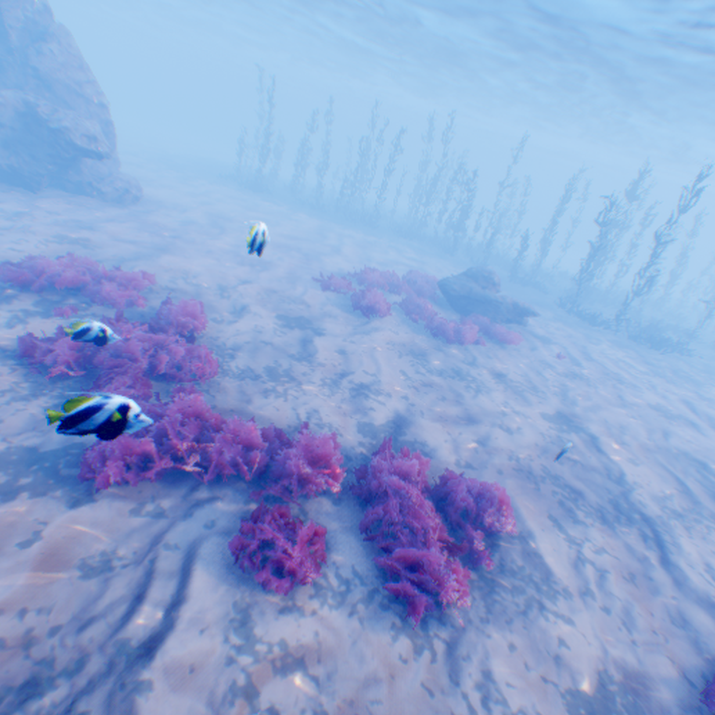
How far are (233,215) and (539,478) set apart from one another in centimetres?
2117

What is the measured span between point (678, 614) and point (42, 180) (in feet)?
75.3

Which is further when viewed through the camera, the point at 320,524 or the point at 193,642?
the point at 320,524

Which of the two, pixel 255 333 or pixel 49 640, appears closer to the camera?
pixel 49 640

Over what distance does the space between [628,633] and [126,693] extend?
19.5ft

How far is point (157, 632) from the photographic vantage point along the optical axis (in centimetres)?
442

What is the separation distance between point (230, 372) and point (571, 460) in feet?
24.9

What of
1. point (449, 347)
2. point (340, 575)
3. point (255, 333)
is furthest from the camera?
point (449, 347)

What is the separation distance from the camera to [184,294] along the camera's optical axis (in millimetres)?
12631

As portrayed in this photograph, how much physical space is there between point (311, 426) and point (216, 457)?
82.9 inches

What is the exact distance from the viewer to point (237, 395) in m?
8.64

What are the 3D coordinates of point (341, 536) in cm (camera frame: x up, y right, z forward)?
(-248, -20, 602)

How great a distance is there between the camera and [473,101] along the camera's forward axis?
49137mm

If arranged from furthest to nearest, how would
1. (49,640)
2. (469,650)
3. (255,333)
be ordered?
(255,333), (469,650), (49,640)

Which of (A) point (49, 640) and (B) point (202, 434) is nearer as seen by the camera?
(A) point (49, 640)

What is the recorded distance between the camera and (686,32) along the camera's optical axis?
60.7 ft

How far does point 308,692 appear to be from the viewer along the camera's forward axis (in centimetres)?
417

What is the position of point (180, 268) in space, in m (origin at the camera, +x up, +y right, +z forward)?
(2.77, -5.50, 14.53)

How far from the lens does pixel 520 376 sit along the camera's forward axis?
13.3 meters

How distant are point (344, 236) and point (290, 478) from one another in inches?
894

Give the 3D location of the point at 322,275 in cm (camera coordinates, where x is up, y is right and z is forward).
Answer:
(298, -124, 1658)

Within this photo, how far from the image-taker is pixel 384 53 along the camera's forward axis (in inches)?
1572

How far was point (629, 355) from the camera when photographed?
1888 cm
